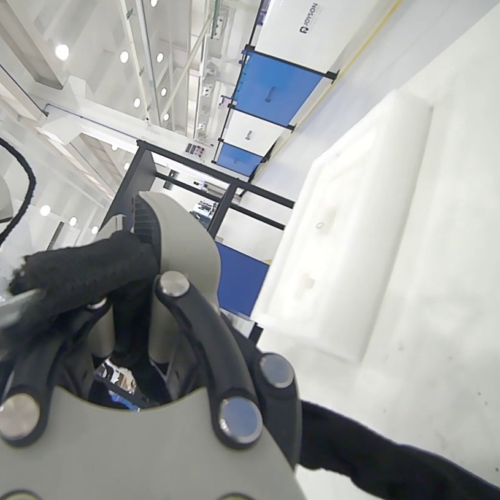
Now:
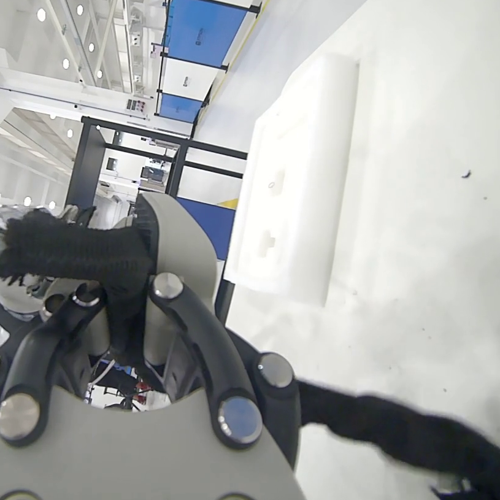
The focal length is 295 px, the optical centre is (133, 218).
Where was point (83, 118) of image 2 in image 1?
[139, 143]
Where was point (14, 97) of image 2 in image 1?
[83, 124]
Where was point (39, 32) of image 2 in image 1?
[119, 71]
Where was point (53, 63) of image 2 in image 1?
[126, 100]
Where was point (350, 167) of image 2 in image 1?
[411, 211]
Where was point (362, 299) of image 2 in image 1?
[409, 356]
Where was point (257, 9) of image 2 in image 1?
[334, 76]
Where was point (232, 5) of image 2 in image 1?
[308, 69]
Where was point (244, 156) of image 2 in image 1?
[294, 206]
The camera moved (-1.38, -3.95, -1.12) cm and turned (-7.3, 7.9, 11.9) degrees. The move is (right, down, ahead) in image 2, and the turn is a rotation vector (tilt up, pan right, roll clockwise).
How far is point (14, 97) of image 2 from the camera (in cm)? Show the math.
In image 1: (83, 124)
Lens distortion: small
Corrected for the turn = (83, 124) rotated by (7.3, -7.9, -11.9) degrees = (12, 94)
Parallax in y = 94 - 97 = -3 px, too small to triangulate
Estimated depth: about 440.6 cm
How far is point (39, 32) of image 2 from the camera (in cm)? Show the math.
In image 1: (119, 71)
Lens distortion: too large to triangulate
Estimated depth: about 512.5 cm
